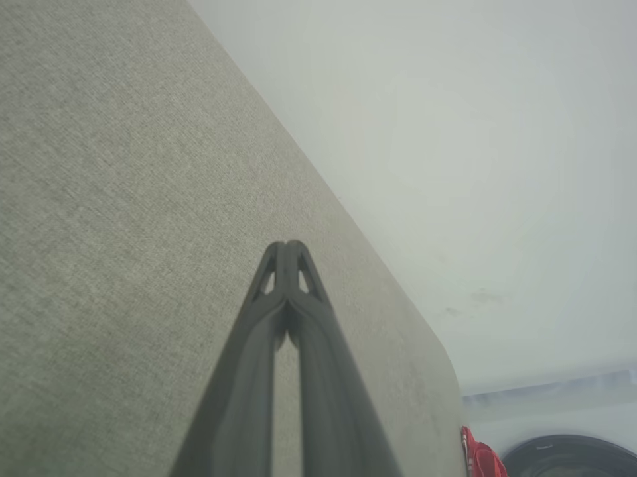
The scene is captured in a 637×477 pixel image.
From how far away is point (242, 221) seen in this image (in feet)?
0.808

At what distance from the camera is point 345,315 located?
1.057 ft

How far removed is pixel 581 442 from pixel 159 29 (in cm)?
140.0

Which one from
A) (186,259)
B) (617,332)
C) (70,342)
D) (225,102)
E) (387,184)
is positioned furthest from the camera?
(617,332)

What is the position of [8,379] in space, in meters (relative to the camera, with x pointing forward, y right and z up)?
(0.108, -0.112, -0.052)

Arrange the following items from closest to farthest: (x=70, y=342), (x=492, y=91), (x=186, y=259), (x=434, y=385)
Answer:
(x=70, y=342), (x=186, y=259), (x=434, y=385), (x=492, y=91)

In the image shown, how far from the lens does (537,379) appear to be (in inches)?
42.58

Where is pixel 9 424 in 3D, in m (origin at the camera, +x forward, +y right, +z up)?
(0.105, -0.109, -0.067)

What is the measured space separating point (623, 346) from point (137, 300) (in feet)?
4.164

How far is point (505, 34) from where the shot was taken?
0.489 m

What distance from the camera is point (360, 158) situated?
0.636 metres

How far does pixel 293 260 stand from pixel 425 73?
0.552 m

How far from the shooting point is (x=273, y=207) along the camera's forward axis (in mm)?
293

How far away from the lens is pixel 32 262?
12.4 centimetres

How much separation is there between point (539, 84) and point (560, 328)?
693 millimetres

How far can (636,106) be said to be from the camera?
537 mm

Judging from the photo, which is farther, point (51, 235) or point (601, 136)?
point (601, 136)

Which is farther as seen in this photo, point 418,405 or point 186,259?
point 418,405

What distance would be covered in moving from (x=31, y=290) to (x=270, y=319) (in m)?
0.114

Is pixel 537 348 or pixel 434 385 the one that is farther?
pixel 537 348

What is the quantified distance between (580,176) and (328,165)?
1.578 ft

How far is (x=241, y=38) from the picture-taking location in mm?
511

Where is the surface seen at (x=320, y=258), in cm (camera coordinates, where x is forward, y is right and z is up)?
(32.9, 0.2, -1.9)
